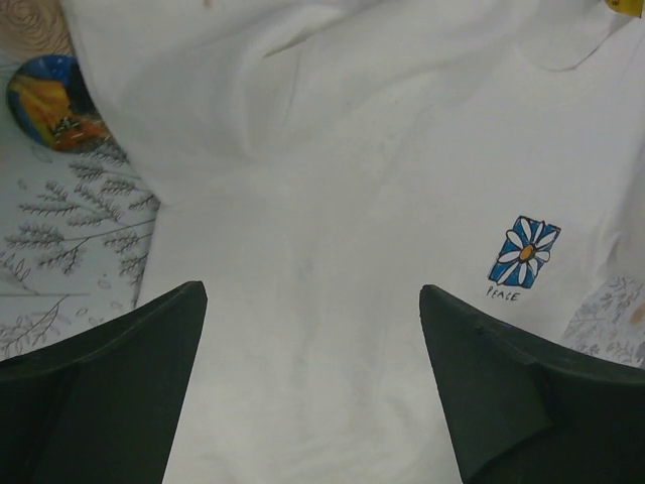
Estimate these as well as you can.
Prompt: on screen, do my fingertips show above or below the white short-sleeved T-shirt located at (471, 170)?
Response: In the 2D image, the fingertips are below the white short-sleeved T-shirt located at (471, 170).

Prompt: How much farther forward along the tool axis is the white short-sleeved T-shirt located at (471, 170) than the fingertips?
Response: 0.169 metres along the approach axis.

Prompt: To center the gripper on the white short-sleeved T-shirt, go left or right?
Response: Pretty sure it's right.

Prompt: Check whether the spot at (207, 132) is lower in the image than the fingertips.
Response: No.

